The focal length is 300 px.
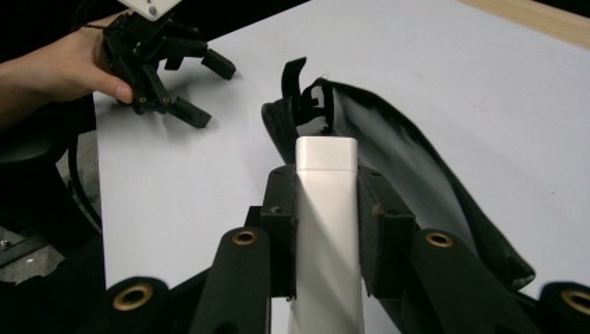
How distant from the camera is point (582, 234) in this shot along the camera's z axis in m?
0.202

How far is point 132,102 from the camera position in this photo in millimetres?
298

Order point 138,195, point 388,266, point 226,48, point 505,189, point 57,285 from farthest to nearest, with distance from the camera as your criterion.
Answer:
point 226,48 > point 57,285 > point 138,195 > point 505,189 > point 388,266

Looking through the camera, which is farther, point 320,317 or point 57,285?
point 57,285

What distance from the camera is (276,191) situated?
0.284ft

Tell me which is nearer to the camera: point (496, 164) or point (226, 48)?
point (496, 164)

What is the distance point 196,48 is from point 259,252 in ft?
1.152

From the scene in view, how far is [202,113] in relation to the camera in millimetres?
320

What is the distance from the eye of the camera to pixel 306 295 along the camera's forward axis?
0.087m

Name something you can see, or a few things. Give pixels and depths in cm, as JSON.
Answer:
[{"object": "pouch", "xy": [419, 167], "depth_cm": 18.8}, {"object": "white oblong bar", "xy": [327, 209], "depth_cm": 9.5}]

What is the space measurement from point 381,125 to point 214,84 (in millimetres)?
251

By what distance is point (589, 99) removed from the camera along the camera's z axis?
0.273 meters

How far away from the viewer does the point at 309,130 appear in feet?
0.950

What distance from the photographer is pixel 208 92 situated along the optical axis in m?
0.381

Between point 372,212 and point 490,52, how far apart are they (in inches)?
14.07

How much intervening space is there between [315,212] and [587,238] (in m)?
0.219

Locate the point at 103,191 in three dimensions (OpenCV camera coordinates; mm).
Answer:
(-193, 25, 304)

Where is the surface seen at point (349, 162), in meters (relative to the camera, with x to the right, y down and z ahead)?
(0.019, -0.002, 0.104)
